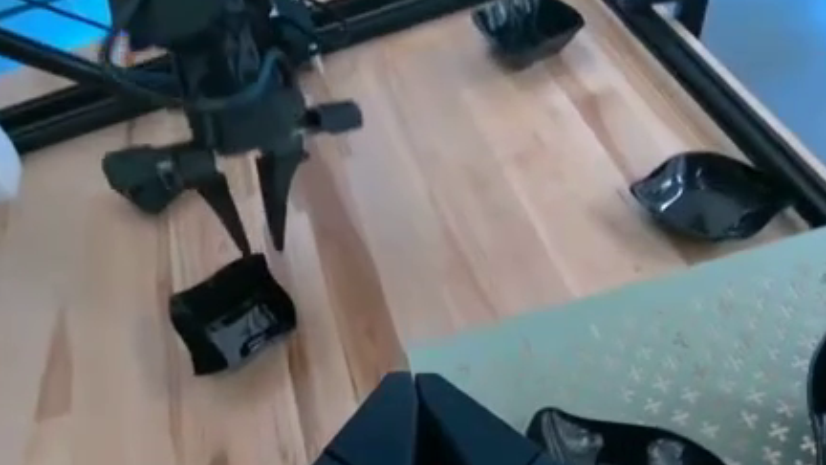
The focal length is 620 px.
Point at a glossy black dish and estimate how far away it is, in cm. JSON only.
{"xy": [708, 196], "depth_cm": 47.2}
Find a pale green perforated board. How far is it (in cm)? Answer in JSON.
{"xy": [679, 353], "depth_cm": 26.7}
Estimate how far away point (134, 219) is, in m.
0.608
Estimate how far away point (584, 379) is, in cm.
26.8
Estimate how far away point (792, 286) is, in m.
0.274
